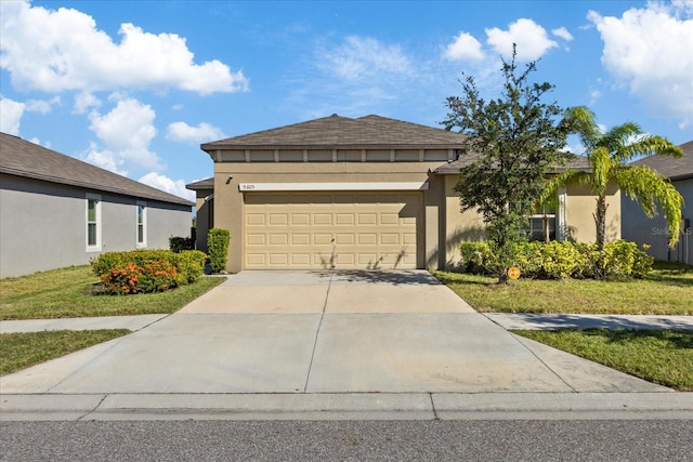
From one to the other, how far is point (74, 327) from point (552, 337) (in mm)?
7433

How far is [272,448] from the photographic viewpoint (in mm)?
3652

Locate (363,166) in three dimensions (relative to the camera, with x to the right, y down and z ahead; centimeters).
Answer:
(53, -204, 1426)

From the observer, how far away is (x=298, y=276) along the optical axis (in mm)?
12781

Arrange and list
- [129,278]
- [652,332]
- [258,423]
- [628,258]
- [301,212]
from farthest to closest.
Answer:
[301,212] → [628,258] → [129,278] → [652,332] → [258,423]

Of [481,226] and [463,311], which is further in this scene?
[481,226]

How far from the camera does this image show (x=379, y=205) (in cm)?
1443

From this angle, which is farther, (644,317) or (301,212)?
(301,212)

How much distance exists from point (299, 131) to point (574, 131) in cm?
858

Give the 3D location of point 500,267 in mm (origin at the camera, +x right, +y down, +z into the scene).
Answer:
(3728, 890, 10969)

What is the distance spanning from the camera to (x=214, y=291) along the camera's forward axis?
10555 mm

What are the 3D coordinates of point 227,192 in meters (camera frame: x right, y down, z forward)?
(-3.72, -1.22, 14.25)

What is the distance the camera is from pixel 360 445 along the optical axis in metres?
3.71

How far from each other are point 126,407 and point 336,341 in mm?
2860

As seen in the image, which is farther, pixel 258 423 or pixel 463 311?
pixel 463 311

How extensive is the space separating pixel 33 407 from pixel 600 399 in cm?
563

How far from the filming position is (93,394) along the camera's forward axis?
4738 millimetres

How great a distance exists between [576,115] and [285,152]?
826 cm

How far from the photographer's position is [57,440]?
3801mm

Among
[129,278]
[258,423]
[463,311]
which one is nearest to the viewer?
[258,423]

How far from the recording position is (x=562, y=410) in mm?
4379

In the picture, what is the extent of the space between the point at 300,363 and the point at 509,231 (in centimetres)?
690

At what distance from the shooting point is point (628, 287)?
36.0 ft
